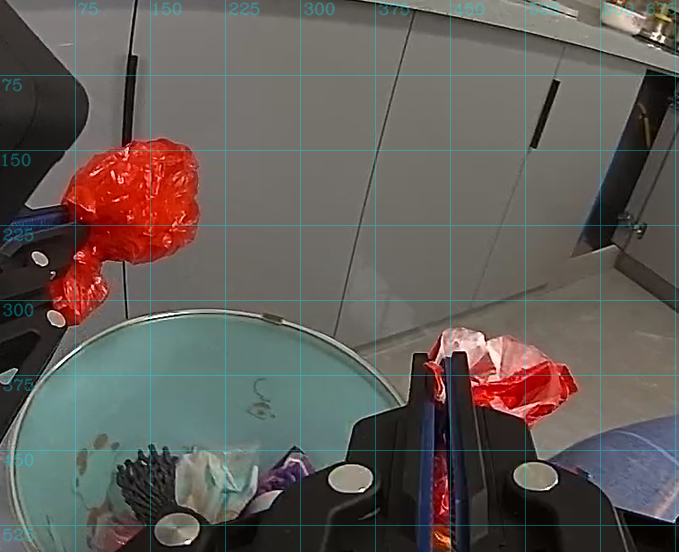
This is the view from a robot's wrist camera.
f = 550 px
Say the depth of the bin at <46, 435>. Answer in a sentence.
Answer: Relative to the camera, the bin at <46, 435> sits at a depth of 10.8 in.
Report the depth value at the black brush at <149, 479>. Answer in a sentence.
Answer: The photo places the black brush at <149, 479> at a depth of 13.3 in.
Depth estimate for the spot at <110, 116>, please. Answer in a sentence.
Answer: The distance from the camera to the spot at <110, 116> is 23.2 in.
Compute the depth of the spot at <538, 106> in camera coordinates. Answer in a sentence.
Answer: The range from the camera to the spot at <538, 106> is 39.6 in.
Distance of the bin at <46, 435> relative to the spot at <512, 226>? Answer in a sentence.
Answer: The estimated distance from the bin at <46, 435> to the spot at <512, 226> is 43.5 in.
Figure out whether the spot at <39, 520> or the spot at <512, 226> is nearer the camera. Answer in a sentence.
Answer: For the spot at <512, 226> versus the spot at <39, 520>, closer to the camera is the spot at <39, 520>.
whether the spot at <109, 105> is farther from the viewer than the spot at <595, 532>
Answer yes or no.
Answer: Yes.
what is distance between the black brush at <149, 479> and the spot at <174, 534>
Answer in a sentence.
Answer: The distance from the black brush at <149, 479> to the spot at <174, 534> is 12.0 in.
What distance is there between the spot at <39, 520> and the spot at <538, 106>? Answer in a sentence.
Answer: The real-world distance between the spot at <39, 520> and the spot at <538, 106> is approximately 41.4 in.
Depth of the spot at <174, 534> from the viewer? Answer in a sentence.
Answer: From the lens, the spot at <174, 534> is about 2.8 in away.
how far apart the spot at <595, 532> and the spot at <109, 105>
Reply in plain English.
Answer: Straight-line distance, the spot at <595, 532> to the spot at <109, 105>: 25.2 in.
